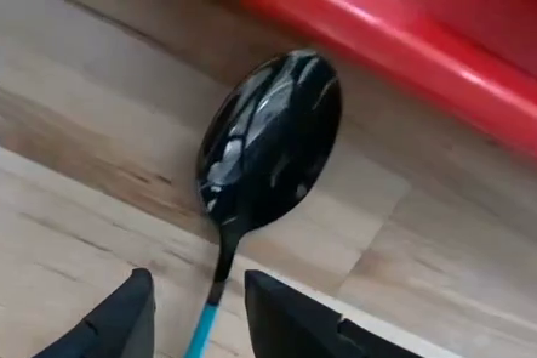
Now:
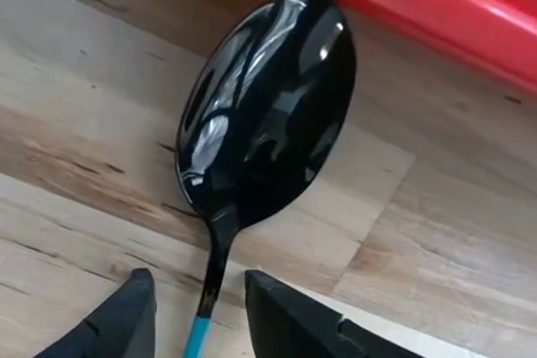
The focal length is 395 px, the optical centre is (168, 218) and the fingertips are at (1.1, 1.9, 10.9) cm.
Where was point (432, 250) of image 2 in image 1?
[421, 262]
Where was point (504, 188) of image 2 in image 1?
[483, 215]
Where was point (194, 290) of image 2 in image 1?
[209, 280]
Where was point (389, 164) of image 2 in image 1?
[387, 187]
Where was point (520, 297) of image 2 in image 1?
[495, 307]
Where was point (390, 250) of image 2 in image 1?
[386, 260]
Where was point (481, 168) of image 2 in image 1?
[464, 197]
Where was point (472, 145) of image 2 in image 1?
[458, 178]
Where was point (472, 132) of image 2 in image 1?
[458, 168]
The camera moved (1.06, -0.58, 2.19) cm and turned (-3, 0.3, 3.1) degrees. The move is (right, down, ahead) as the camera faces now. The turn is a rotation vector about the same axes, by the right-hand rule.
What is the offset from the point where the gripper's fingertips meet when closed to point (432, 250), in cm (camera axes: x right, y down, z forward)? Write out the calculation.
Match in image 1: (421, 262)
Lens distortion: small
With the camera's turn undone = (421, 262) rotated by (3, -0.3, -3.1) degrees = (419, 227)
Parallax in y = 227 - 250 = -23 px
Pixels from centre = 227 - 218 = 9 px
Depth = (focal length × move down - pixels from centre × move ahead) / parallax = (395 × (-0.58) - 9 × 2.19) / (-23) = (-229.1 - 19.71) / (-23) = -248.81 / (-23) = 10.8 cm
Right of the camera = (x - centre x) × depth / focal length = (432 - 168) × 10.8 / 395 = 7.2 cm
Down from the camera = (y - centre y) × depth / focal length = (250 - 218) × 10.8 / 395 = 0.9 cm
Offset = (right, down, depth) - fingertips = (7.2, 0.9, 10.8) - (1.1, 1.9, 10.9) = (6.1, -1.0, -0.1) cm
Would the fingertips close on that exact spot? no
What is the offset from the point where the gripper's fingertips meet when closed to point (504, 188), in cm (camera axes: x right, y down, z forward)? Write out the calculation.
Match in image 1: (483, 215)
Lens distortion: small
With the camera's turn undone = (483, 215) rotated by (3, -0.3, -3.1) degrees = (479, 177)
Parallax in x = 479 - 504 = -25 px
Pixels from centre = 479 - 168 = 311 px
Depth = (focal length × move right - pixels from centre × move ahead) / parallax = (395 × 1.06 - 311 × 2.19) / (-25) = (418.7 - 681.09) / (-25) = -262.39 / (-25) = 10.5 cm
Right of the camera ≈ 9.1 cm
Down from the camera ≈ -0.8 cm
Offset = (right, down, depth) - fingertips = (9.1, -0.8, 10.5) - (1.1, 1.9, 10.9) = (8.0, -2.7, -0.4) cm
Would the fingertips close on that exact spot? no
